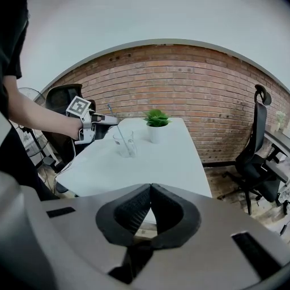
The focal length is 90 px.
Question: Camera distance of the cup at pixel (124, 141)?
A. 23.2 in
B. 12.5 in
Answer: B.

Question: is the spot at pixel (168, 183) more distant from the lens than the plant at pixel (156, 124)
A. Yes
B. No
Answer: B.

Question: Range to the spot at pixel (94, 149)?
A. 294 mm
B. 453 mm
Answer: B.

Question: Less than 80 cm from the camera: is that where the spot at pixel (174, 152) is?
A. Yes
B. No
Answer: A.

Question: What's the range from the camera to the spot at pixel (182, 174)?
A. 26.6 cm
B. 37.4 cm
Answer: A.

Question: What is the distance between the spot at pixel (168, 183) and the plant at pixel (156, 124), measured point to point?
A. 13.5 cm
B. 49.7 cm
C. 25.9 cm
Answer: C.

